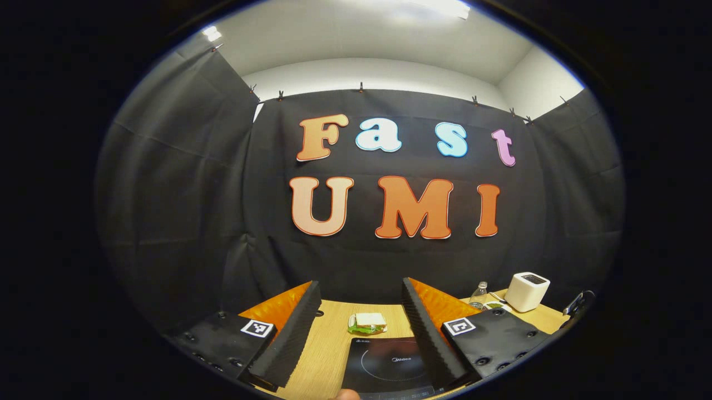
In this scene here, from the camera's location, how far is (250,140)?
89.5 cm

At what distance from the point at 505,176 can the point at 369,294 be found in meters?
1.02

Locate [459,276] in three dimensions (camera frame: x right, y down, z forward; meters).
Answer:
(0.503, 0.417, 0.702)

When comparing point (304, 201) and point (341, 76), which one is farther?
point (341, 76)

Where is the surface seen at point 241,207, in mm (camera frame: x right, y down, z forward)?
(-653, 30, 850)

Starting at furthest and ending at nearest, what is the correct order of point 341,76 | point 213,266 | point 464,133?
point 341,76 > point 464,133 > point 213,266

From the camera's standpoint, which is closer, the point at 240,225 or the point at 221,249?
the point at 221,249

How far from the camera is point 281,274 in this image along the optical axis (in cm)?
83.7

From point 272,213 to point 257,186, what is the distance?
0.20 meters

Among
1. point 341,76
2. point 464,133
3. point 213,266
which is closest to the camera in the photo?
point 213,266

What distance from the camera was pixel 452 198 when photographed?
740 millimetres

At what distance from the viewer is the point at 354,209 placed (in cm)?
78.0

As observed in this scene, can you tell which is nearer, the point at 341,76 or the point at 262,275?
the point at 262,275

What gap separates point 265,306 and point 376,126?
3.065ft

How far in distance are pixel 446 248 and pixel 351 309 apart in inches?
20.79

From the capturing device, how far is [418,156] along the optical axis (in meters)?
0.79

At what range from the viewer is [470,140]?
0.77 m

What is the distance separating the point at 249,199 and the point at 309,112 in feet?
2.16

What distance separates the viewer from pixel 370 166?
31.63 inches

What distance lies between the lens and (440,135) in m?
0.79

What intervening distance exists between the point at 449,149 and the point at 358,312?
965 mm

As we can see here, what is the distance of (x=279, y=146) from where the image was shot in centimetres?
87.5

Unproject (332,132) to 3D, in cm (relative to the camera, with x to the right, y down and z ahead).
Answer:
(-12.8, -41.7, 85.4)
